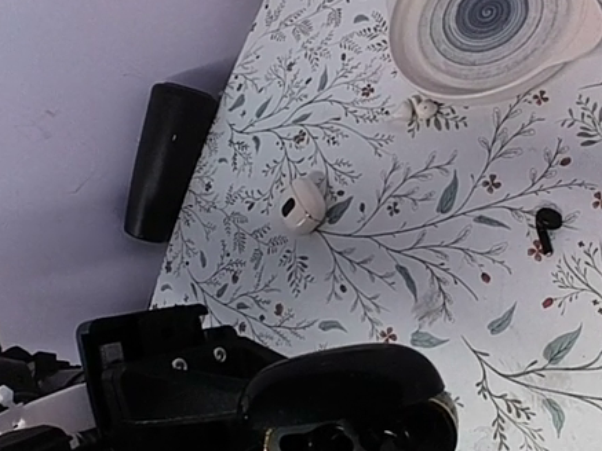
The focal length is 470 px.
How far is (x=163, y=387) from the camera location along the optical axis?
0.15m

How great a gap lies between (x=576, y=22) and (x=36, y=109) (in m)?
0.61

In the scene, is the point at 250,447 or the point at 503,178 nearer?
the point at 250,447

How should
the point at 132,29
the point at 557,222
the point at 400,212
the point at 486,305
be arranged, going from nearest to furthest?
1. the point at 557,222
2. the point at 486,305
3. the point at 400,212
4. the point at 132,29

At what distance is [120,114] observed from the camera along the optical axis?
617 mm

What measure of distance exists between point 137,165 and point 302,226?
307 millimetres

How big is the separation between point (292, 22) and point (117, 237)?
0.39 meters

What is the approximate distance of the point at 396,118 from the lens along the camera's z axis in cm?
39.4

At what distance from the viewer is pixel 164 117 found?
0.59 m

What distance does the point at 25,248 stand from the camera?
572 mm

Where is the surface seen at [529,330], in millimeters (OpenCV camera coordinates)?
(147, 69, 274)

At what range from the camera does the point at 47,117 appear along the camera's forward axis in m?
0.55

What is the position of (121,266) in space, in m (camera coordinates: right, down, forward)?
(-0.269, 0.060, 0.671)

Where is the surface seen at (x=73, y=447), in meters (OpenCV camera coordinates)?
(-0.083, 0.078, 0.142)

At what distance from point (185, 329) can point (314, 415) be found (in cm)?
10.2

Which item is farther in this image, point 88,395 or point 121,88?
point 121,88

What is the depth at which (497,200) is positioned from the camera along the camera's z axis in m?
0.31

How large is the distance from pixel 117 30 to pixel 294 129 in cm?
31.0

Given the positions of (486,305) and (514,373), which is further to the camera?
(486,305)

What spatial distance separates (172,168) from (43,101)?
20.2cm

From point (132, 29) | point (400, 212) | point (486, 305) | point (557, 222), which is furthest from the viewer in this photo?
point (132, 29)

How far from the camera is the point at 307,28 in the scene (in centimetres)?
53.0

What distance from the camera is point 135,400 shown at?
0.486ft
